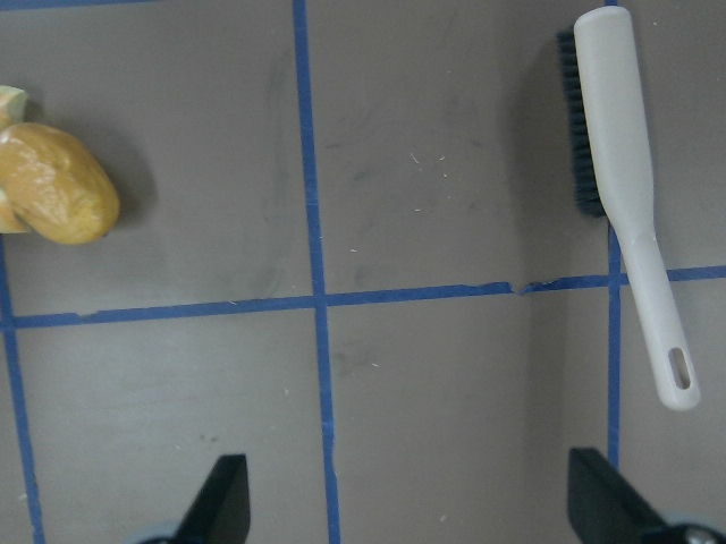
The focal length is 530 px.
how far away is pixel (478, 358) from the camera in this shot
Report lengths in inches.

Approximately 16.9 inches

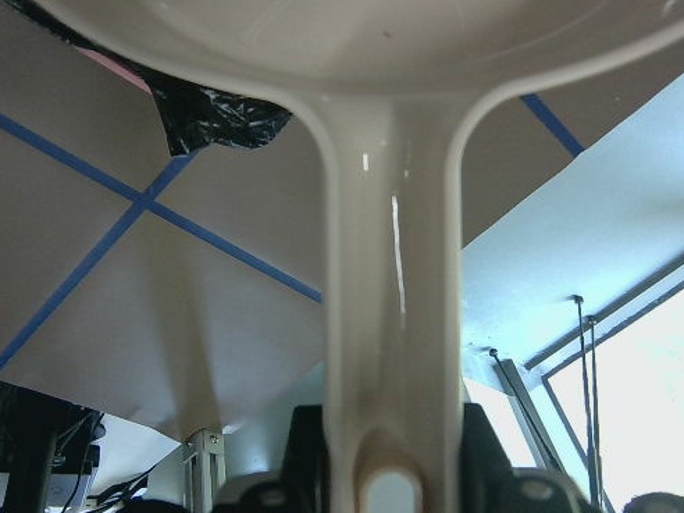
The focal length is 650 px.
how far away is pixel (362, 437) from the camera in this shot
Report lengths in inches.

Approximately 5.7 inches

